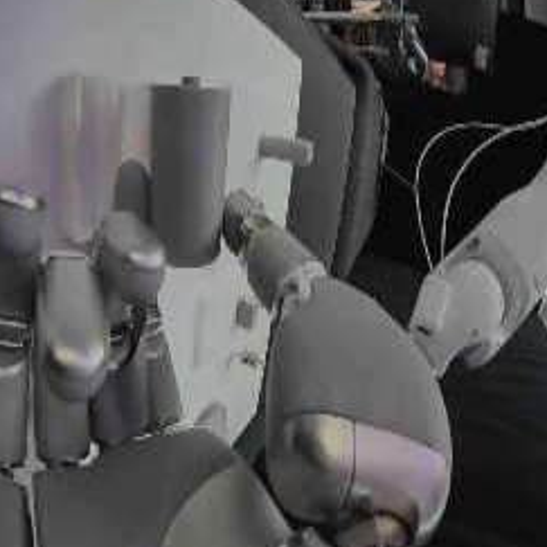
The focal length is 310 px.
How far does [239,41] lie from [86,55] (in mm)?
131

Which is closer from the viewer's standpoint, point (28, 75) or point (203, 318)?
point (28, 75)

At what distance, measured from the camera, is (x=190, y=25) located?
0.498 ft

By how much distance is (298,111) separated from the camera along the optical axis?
334 millimetres

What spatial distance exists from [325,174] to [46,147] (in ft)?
1.509

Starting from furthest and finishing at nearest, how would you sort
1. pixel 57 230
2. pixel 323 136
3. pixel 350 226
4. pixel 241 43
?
pixel 350 226 → pixel 323 136 → pixel 241 43 → pixel 57 230

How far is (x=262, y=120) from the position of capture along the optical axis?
9.88 inches

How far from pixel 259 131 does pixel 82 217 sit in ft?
0.564

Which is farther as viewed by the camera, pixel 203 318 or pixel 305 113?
pixel 305 113

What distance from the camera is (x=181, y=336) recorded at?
207 millimetres

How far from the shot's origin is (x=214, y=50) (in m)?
0.177

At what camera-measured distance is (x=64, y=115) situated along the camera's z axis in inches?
3.80

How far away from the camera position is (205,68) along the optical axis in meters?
0.172

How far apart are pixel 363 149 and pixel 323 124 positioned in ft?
1.942

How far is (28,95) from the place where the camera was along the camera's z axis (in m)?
0.080

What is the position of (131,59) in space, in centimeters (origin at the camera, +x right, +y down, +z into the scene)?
(-6.5, -8.5, 12.1)

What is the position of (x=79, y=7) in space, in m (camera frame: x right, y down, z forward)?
(-0.076, -0.092, 0.089)

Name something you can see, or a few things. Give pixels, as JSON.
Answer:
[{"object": "upright cylinder", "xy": [190, 165]}]
